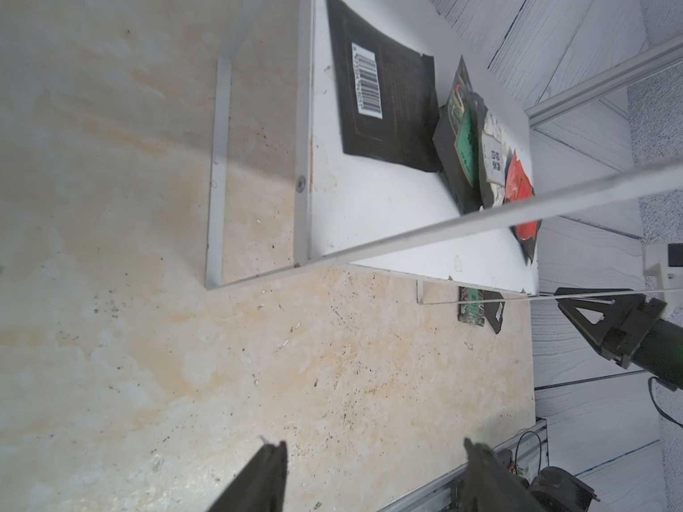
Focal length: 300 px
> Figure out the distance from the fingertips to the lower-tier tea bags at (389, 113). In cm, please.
16.6
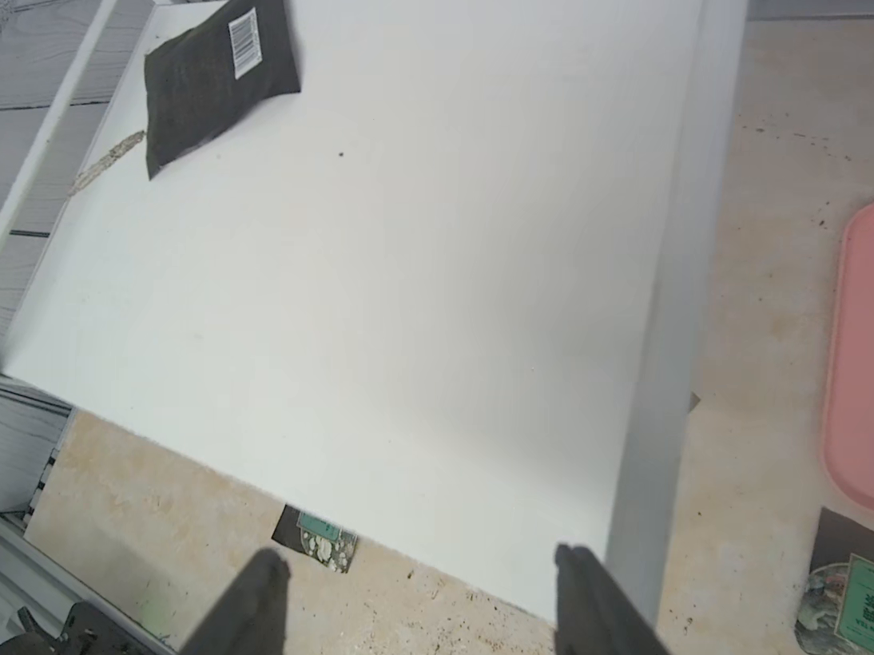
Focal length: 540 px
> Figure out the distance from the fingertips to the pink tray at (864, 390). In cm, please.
43.5
